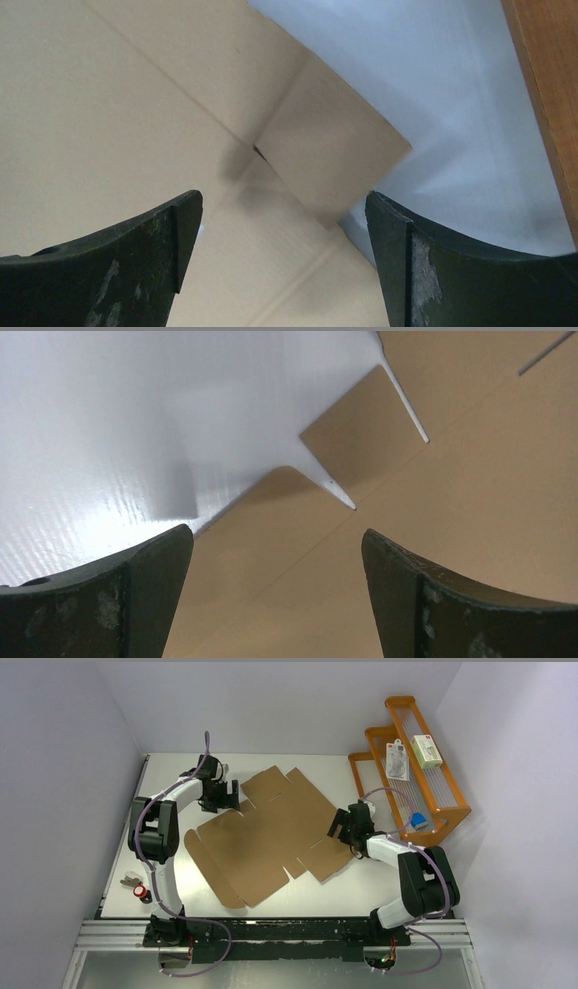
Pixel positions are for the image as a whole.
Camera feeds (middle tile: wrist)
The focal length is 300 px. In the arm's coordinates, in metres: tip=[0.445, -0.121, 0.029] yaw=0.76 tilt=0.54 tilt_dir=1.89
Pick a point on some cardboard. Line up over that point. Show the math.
Cardboard: at (436, 487)
Where the gripper would land: (268, 512)
Offset right in the image: about 0.108 m
Offset up in the image: about 0.008 m
Image right, in the arm's axes = (cos(yaw), sin(yaw)) = (cos(0.76), sin(0.76)) = (0.725, 0.689)
Image up, in the arm's axes = (-sin(yaw), cos(yaw)) = (-0.689, 0.725)
Move = offset right * image right + offset up * image up = 0.108 * (0.725, 0.689) + 0.008 * (-0.689, 0.725) = (0.073, 0.080) m
Goal = tip + move = (0.445, -0.121) + (0.073, 0.080) = (0.518, -0.041) m
Length of the move = sqrt(0.073^2 + 0.080^2) = 0.108 m
Already lined up (within 0.02 m)? 0.108 >= 0.02, so no
